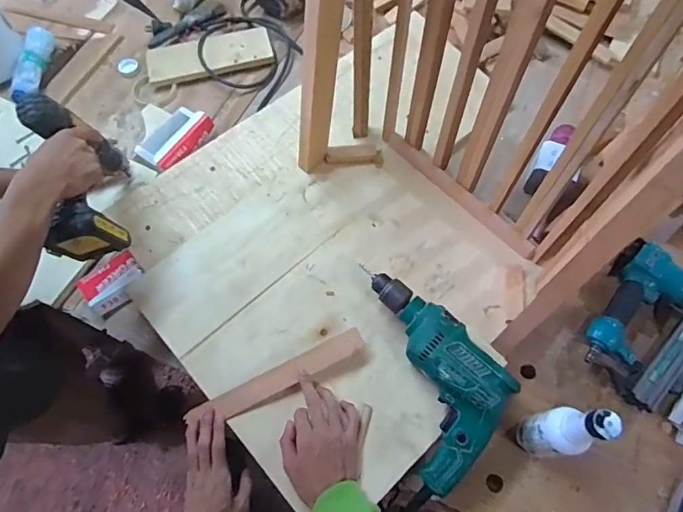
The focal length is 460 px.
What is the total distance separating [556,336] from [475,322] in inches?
5.94

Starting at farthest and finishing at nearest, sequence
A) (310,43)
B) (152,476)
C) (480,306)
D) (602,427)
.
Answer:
(152,476) > (480,306) > (310,43) > (602,427)

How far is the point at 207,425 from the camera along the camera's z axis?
62.9cm

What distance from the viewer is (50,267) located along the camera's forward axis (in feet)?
2.450

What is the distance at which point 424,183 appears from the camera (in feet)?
2.567

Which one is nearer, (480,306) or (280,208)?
(480,306)

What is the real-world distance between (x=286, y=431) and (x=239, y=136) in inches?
20.49

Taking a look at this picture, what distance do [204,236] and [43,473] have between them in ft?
3.559

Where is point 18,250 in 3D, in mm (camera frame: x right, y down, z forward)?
(-349, -5, 499)

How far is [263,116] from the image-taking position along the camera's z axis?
862 millimetres

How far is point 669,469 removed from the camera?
2.114ft

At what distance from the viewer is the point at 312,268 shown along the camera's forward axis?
2.383ft

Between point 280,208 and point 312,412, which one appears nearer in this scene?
point 312,412

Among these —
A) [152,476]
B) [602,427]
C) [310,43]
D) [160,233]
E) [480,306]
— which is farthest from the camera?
[152,476]

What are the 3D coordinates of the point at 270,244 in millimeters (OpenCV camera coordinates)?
(-115, -19, 747)

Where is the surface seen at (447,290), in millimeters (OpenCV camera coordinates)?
(162, 53, 707)

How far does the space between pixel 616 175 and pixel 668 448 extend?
1.395 feet

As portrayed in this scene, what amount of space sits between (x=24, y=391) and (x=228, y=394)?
14.42 inches

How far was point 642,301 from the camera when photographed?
72.2cm

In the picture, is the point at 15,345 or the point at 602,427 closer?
the point at 602,427

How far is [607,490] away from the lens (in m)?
0.635

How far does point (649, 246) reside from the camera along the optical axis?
72.7cm

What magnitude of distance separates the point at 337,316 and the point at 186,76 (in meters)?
0.597
